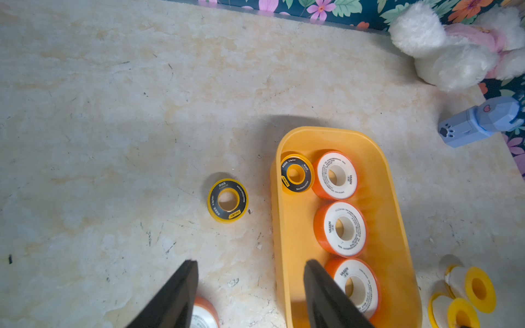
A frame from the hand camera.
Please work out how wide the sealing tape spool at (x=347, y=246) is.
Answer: around 7.3 cm
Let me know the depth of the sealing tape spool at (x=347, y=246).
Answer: around 24.4 cm
